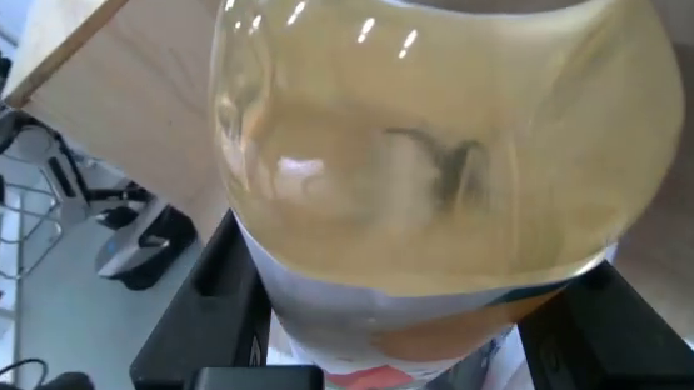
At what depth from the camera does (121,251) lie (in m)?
1.58

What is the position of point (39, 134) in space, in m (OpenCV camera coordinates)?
(-1.059, -0.209, 1.384)

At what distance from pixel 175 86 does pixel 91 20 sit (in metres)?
0.12

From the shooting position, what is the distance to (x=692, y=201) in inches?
11.27

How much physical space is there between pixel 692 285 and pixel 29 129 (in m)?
1.72

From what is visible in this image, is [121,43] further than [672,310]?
Yes

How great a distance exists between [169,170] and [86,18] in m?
0.22

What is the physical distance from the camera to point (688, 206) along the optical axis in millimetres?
285

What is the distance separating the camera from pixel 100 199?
5.293ft

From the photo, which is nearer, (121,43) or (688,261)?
(688,261)

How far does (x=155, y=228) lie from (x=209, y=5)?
4.133 ft

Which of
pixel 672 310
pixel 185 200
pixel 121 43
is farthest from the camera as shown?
pixel 185 200

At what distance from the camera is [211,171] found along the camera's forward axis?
2.105 ft

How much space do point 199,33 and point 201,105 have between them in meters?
0.10

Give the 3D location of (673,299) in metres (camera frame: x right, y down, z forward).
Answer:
(0.209, 0.067, 0.260)

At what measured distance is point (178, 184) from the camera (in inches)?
24.62

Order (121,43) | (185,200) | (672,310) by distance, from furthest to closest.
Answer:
(185,200) > (121,43) > (672,310)

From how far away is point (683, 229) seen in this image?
0.28 m

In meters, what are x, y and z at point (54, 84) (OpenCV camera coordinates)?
(-0.351, -0.133, 0.482)

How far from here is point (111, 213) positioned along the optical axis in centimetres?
167.7

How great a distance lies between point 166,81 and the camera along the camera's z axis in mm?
547

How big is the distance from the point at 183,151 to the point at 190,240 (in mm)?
1167
